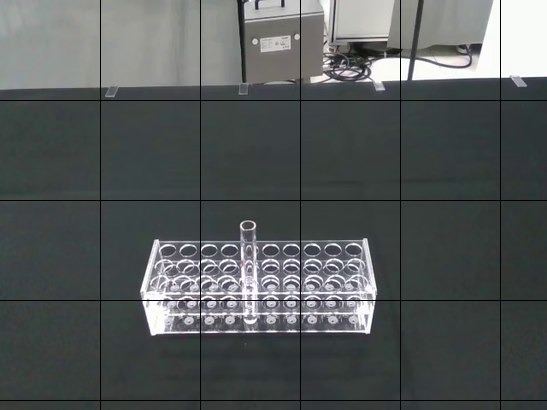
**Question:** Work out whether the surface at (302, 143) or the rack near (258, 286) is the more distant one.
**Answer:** surface at (302, 143)

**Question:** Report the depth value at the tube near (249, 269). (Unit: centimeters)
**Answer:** 57.1

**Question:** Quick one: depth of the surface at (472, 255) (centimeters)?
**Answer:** 69.2

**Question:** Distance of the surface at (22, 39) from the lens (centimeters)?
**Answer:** 176.7

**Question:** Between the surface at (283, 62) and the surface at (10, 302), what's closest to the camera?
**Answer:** surface at (10, 302)

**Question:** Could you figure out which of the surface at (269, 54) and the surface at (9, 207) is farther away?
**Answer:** surface at (269, 54)

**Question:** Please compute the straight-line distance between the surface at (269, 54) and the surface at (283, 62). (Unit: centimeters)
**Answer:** 7.6

